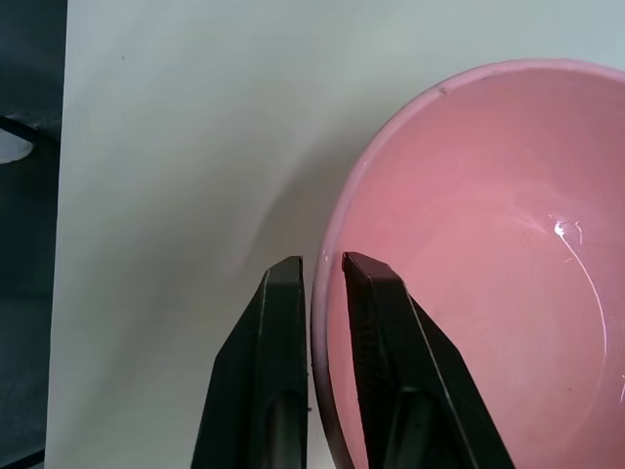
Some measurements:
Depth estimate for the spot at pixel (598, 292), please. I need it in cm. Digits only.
13.7
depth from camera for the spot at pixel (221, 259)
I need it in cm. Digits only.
14.7
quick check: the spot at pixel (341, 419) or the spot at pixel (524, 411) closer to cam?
spot at pixel (341, 419)
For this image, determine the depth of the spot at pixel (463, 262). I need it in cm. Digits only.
13.2
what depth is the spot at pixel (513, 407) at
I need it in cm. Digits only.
12.8
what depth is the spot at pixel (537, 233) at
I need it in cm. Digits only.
13.7
